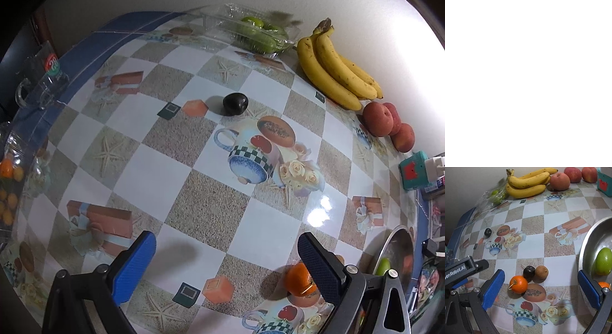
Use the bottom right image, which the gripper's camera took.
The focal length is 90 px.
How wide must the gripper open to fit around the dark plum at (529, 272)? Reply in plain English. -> I'd estimate 23 mm.
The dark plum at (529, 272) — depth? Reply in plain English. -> Looks like 172 mm.
